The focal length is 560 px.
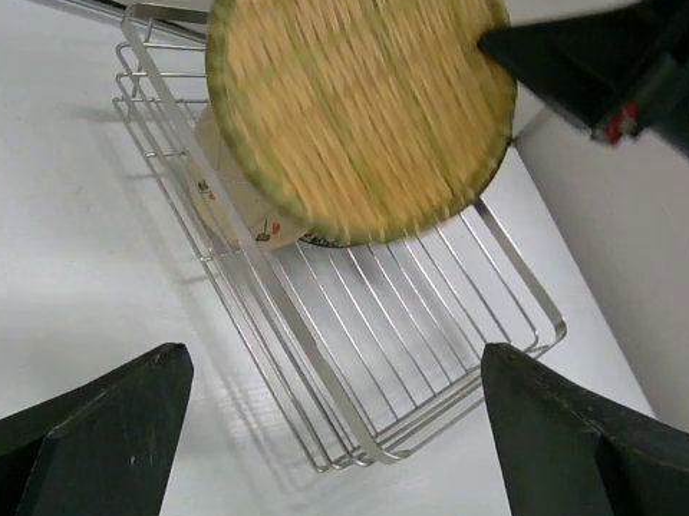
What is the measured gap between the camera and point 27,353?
363 mm

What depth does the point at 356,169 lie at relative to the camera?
0.314m

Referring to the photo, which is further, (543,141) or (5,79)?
(543,141)

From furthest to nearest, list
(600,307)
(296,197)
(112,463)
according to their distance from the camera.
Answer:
(600,307)
(296,197)
(112,463)

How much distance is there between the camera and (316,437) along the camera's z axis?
1.465 feet

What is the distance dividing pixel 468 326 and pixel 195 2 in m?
0.479

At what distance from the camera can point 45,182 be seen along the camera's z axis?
1.443 ft

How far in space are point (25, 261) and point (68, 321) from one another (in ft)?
0.175

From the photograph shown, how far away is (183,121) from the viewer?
42.0cm

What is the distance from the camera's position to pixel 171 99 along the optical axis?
425mm

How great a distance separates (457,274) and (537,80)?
15.78 inches

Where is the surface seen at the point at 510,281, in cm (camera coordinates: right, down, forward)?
(22.7, 3.3, 76.4)

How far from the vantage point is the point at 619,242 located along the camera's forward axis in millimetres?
901

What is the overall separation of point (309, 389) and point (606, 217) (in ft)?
2.210

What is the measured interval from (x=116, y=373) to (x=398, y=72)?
25.0cm

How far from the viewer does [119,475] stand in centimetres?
10.4

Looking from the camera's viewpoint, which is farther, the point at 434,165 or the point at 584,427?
the point at 434,165

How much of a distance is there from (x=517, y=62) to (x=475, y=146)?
0.051 m

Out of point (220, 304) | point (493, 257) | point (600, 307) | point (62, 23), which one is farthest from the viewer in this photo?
point (600, 307)

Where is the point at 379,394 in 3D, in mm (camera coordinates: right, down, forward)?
(33, 129, 519)

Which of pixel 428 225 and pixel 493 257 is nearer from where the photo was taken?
pixel 428 225

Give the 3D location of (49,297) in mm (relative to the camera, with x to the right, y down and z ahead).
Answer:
(-205, 28, 392)

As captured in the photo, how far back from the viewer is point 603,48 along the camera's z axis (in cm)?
30.5
